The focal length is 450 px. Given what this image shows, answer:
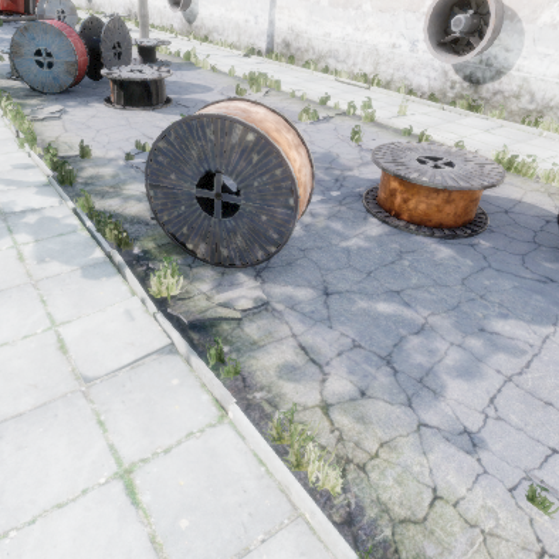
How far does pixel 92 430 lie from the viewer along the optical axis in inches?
156

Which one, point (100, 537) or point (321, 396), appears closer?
point (100, 537)

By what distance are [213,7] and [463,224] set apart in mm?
21431

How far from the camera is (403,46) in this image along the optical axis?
1549 centimetres

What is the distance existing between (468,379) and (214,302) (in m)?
2.83

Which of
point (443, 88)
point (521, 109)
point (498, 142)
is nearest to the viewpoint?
point (498, 142)

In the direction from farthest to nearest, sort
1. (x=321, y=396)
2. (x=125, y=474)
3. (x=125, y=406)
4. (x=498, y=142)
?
(x=498, y=142)
(x=321, y=396)
(x=125, y=406)
(x=125, y=474)

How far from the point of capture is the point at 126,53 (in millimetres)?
14867

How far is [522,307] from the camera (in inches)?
242

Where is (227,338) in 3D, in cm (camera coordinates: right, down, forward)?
(-60, 63, 508)

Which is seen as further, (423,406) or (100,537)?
(423,406)

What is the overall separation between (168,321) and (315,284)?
2.06 meters

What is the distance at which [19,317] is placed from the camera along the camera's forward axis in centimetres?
496

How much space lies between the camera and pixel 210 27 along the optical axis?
23555mm

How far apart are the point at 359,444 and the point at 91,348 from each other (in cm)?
279

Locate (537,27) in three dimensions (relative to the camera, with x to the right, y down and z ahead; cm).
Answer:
(688, -685, 1246)

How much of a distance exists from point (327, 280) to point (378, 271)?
0.79 m

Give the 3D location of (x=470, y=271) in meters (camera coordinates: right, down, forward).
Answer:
(2.62, -0.15, 6.71)

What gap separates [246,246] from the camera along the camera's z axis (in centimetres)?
588

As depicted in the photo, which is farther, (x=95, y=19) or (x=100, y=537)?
(x=95, y=19)

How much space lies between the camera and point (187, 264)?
6151 mm

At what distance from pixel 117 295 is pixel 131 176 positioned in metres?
3.76

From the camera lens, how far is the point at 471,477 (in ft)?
13.5
